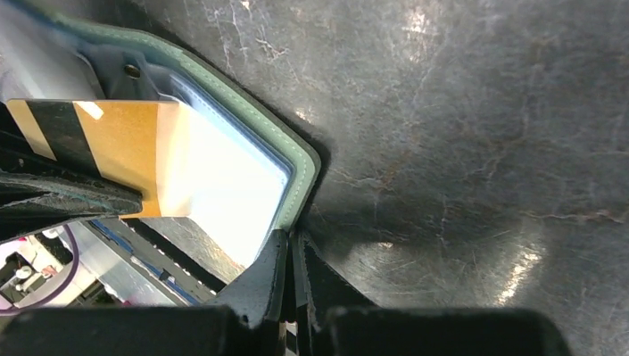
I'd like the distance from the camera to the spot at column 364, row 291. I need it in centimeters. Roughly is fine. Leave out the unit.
15
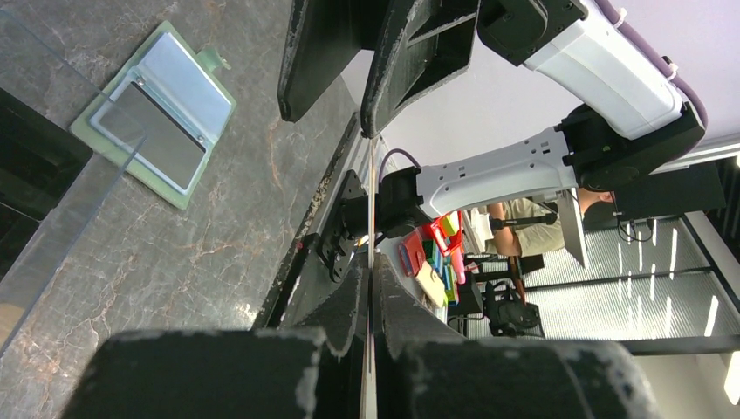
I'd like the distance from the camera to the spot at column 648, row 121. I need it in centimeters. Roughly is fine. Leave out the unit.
36
